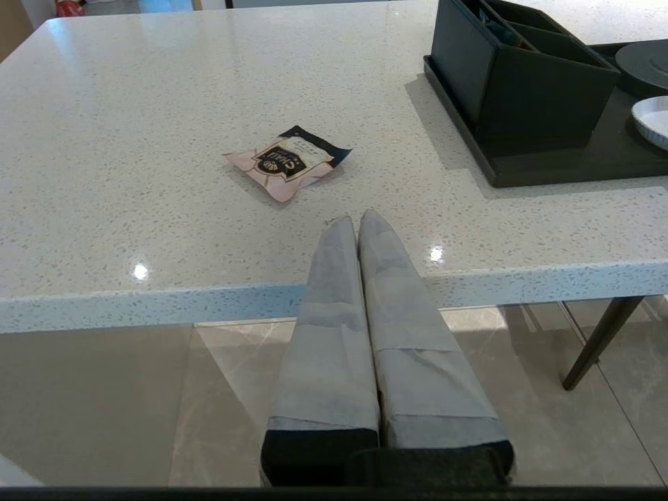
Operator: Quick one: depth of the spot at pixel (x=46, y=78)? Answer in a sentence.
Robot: The camera sees the spot at pixel (x=46, y=78) at a depth of 53.1 centimeters.
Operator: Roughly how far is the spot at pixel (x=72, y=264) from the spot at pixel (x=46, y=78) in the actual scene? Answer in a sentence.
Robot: From the spot at pixel (x=72, y=264) to the spot at pixel (x=46, y=78) it is 35.0 centimeters.
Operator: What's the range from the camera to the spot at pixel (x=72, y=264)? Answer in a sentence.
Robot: The z-distance from the camera to the spot at pixel (x=72, y=264) is 31.3 centimeters.
